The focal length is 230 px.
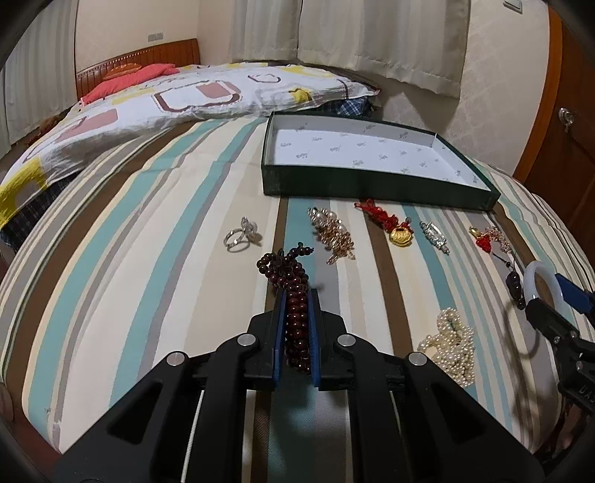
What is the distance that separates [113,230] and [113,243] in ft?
0.066

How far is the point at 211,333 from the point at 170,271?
0.061 metres

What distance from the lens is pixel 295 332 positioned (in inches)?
3.95

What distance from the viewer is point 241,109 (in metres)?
0.549

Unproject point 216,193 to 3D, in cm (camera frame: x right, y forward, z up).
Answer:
(-8.3, 22.2, 4.8)

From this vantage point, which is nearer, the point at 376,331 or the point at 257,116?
the point at 376,331

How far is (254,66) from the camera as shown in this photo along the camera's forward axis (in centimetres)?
102.5

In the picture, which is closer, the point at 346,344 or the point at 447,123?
the point at 346,344

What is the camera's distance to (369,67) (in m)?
0.732

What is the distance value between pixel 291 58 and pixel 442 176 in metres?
1.213

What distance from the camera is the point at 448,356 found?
0.353ft

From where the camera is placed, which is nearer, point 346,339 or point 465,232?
point 346,339

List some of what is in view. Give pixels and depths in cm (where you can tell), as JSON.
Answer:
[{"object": "open green box", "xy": [372, 182], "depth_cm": 21.7}, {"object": "red-tasselled gold charm", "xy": [394, 226], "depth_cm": 19.5}, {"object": "silver ring", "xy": [240, 236]}, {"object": "pearl strand", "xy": [451, 345]}, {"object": "striped bedspread", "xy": [156, 268], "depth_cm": 15.3}, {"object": "dark red bead bracelet", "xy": [293, 297]}]

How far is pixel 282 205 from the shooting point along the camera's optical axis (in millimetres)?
215

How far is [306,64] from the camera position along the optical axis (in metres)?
0.994

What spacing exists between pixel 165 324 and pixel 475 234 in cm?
30.9

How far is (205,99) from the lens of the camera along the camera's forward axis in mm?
514

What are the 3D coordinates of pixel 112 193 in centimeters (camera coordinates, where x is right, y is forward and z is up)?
(-23.9, 21.9, 6.0)
